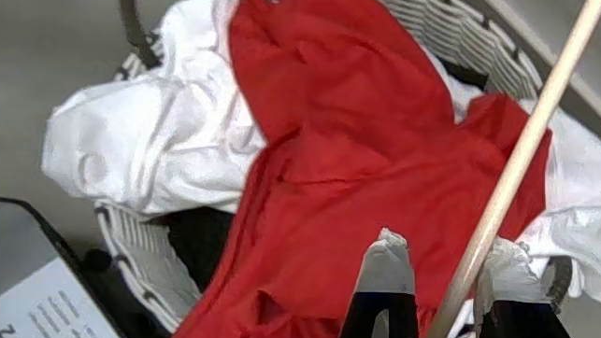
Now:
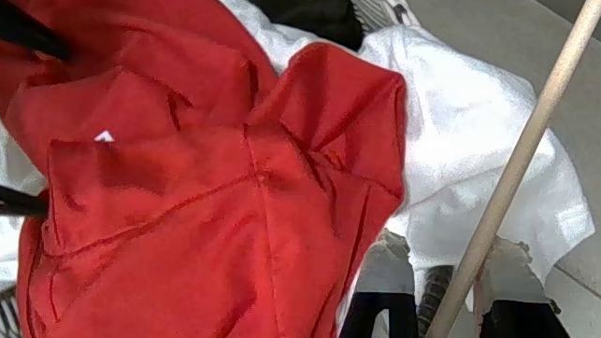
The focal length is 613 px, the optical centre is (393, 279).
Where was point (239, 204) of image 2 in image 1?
[455, 177]
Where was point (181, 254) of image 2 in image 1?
[405, 200]
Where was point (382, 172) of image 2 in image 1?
[538, 185]
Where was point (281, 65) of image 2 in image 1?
[459, 102]
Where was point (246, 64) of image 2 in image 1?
[440, 93]
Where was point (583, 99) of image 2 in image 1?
hidden
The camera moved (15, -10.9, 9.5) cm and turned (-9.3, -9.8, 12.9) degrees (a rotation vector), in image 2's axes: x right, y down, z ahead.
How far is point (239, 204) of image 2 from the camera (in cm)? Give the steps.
Match in image 1: (455, 177)
Lens distortion: small
Without the rotation = (455, 177) rotated by (9.3, 9.8, -12.9) degrees = (530, 42)
Disparity in x = 530 - 239 = 291 px
Pixels from centre = 530 - 393 = 137 px
Depth = (focal length * move right - pixels from centre * move ahead) / disparity = (613 * 15 - 137 * 9.5) / 291 = (9195 - 1301.5) / 291 = 7893.5 / 291 = 27.1 cm
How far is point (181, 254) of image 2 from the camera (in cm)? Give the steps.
Match in image 1: (405, 200)
Lens distortion: small
Without the rotation = (405, 200) rotated by (9.3, 9.8, -12.9) degrees = (482, 81)
Disparity in x = 482 - 181 = 301 px
Pixels from centre = 482 - 393 = 89 px
Depth = (focal length * move right - pixels from centre * move ahead) / disparity = (613 * 15 - 89 * 9.5) / 301 = (9195 - 845.5) / 301 = 8349.5 / 301 = 27.7 cm
